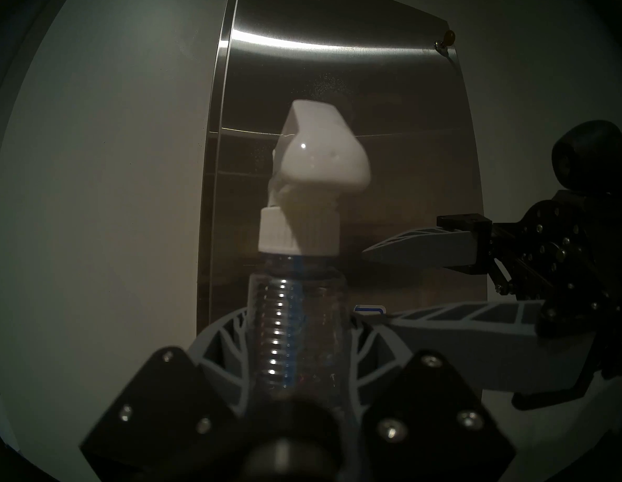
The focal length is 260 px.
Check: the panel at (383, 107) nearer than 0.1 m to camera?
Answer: no
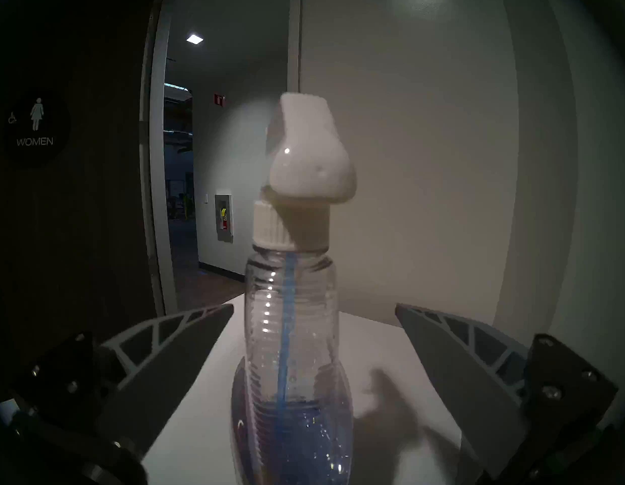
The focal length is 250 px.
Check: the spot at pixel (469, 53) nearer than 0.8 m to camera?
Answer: yes
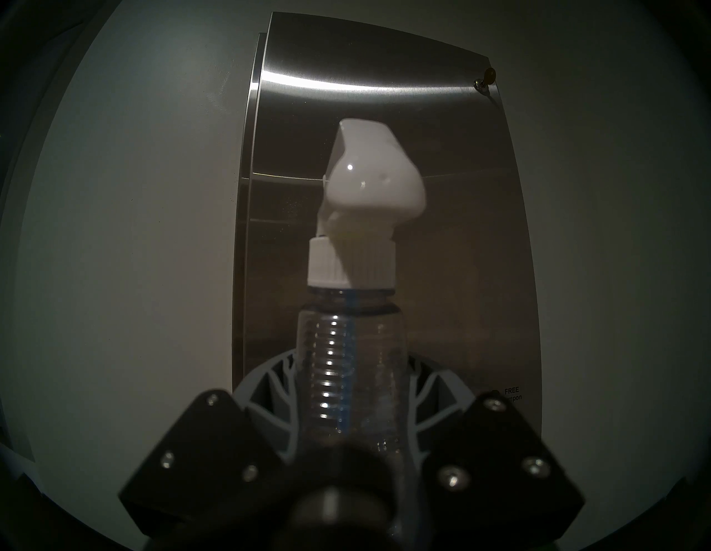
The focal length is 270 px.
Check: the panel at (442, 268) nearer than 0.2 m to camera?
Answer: no
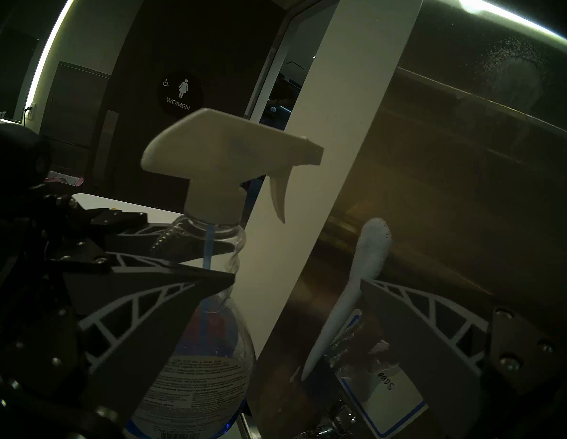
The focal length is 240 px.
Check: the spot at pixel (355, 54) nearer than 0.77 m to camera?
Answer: yes
